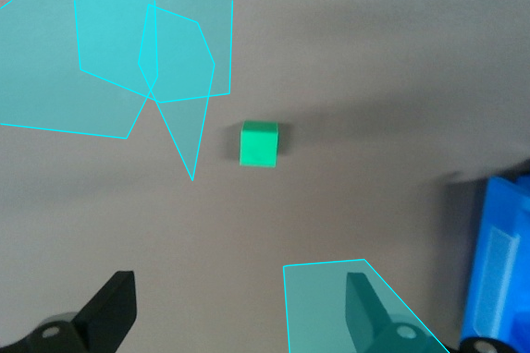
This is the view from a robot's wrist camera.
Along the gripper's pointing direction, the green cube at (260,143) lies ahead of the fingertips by 181 millimetres.
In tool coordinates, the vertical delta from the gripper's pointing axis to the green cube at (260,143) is 62 millimetres up.
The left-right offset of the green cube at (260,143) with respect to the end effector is 7 millimetres to the right.
